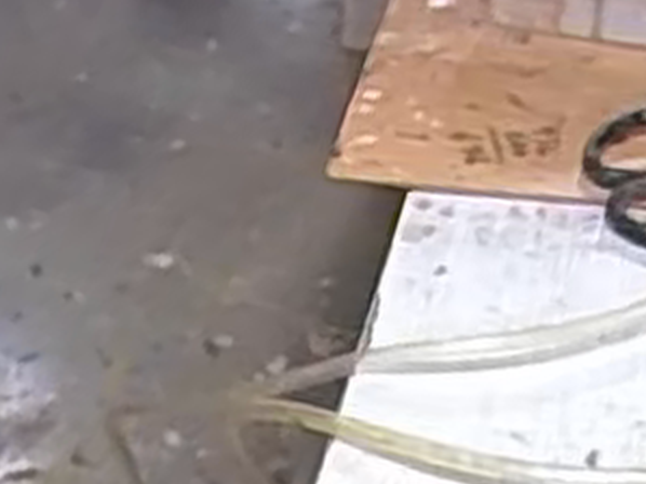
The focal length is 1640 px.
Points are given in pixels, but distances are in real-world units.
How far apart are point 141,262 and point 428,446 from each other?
1.579m

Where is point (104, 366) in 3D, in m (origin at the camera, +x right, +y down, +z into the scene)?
(-0.269, 0.153, 2.012)

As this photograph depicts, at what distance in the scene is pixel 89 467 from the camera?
1919 mm

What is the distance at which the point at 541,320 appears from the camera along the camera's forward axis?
70.6 cm

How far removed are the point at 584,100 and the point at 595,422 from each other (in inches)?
9.20

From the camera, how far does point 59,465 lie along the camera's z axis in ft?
6.339

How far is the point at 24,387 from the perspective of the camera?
2.014m

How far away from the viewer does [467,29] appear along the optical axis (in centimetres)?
89.2

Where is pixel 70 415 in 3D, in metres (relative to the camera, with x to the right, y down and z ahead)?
(-0.304, 0.209, 1.960)

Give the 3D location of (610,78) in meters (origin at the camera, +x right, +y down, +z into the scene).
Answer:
(0.148, -0.084, 0.844)

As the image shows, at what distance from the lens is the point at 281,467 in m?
1.876

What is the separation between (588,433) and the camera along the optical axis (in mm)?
646

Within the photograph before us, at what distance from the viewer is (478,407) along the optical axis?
0.665 metres

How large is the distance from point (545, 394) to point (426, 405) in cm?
4.9

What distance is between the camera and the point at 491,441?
64.8 cm
